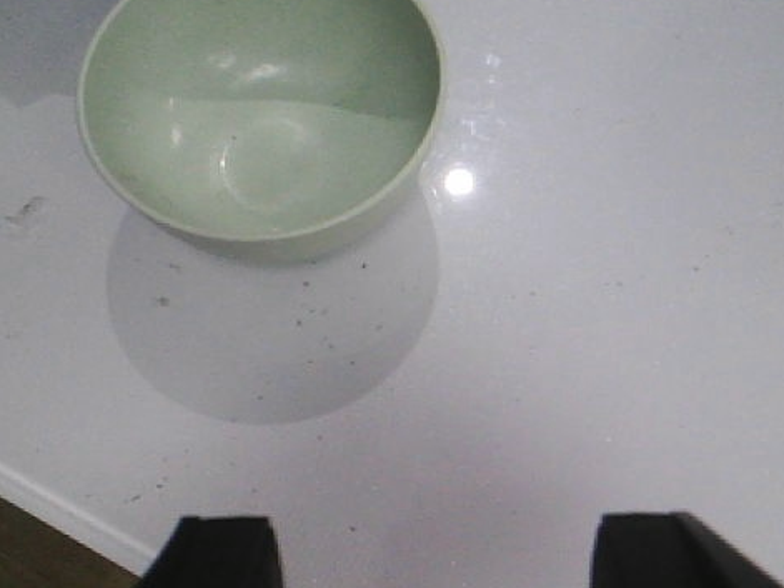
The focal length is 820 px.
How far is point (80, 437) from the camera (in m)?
0.309
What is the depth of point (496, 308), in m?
0.327
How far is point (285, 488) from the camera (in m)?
0.302
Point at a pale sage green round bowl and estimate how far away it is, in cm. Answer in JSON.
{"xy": [258, 107], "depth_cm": 35.3}
